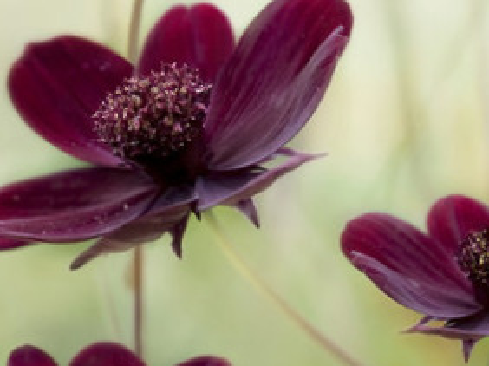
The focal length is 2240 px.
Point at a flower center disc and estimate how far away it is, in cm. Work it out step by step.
Location: (153, 115)
Endpoints: (103, 144), (205, 82)
Apparent span = sqrt((205 - 103)^2 + (144 - 82)^2) = 119 px
Real span: about 1.2 cm
Distance from the camera = focal length * real span / apparent span = 2240 * 1.2 / 119 = 22.6 cm
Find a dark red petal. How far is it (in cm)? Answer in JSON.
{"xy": [58, 209], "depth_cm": 22.9}
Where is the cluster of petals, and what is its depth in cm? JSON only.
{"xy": [179, 172], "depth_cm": 22.7}
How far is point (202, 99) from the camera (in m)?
0.229
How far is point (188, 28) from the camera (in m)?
0.242
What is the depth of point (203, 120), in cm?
22.7
